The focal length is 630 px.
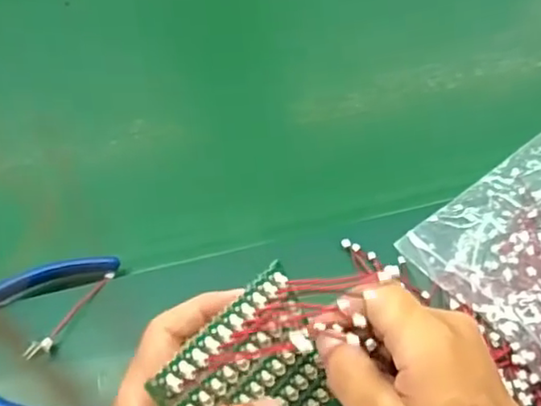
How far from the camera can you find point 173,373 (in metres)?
0.27

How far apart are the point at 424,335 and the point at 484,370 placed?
1.21 inches

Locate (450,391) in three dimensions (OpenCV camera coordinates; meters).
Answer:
(0.074, 0.078, 0.249)

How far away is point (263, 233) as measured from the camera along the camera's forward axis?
1.01 m

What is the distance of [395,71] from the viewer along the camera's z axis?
2.686 ft

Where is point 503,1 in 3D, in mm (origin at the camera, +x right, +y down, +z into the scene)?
(255, -219, 665)

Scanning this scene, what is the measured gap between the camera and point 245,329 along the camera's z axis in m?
0.28

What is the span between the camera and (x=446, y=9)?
0.70m

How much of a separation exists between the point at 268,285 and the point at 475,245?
171 mm

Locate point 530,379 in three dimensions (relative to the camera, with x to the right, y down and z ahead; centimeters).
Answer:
(14.5, 9.8, 33.3)

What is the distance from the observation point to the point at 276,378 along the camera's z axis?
30.1 centimetres

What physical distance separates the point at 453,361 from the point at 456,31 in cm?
55.2

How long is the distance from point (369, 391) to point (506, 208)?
20.2cm

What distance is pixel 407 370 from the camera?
0.851 ft

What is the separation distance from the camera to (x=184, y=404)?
272 mm

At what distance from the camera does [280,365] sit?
11.92 inches
